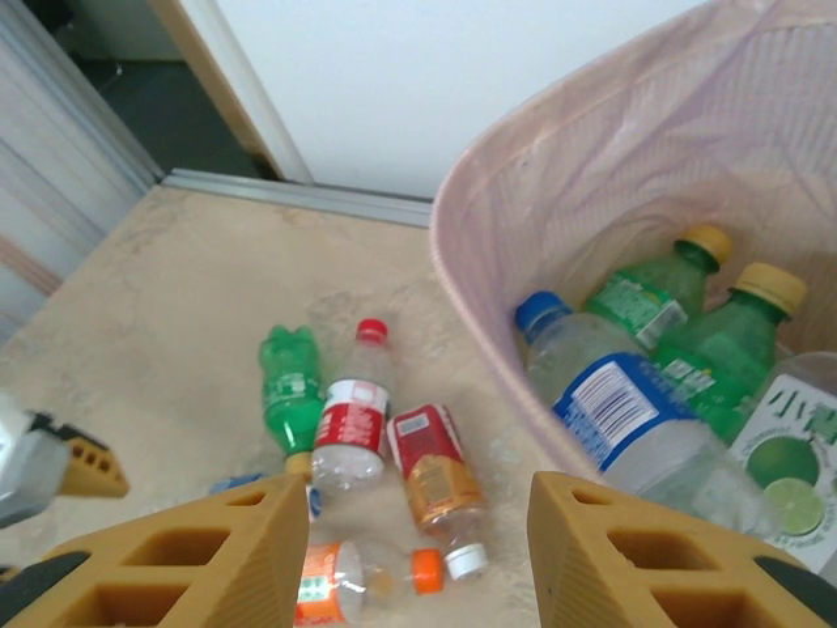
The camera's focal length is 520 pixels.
[request] Zoomed in at the top of this image and scrolling down, which of the blue label at (x=615, y=406) or the green yellow-capped bottle at (x=650, y=298) comes into view first? Answer in JSON.
[reply] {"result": "the green yellow-capped bottle"}
[request] Should the camera swing left or right to bring the green yellow-capped bottle at (x=650, y=298) toward the centre of the view? Answer in JSON.
[reply] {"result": "right"}
[request] If each object's y is its pixel distance from the top edge of the image, which is nearer zero, the blue label at (x=615, y=406) or the green yellow-capped bottle at (x=650, y=298)? Answer in JSON.
[reply] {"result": "the green yellow-capped bottle"}
[request] Would turning the camera right reduce the error in centring the blue label at (x=615, y=406)? Answer in JSON.
[reply] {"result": "yes"}
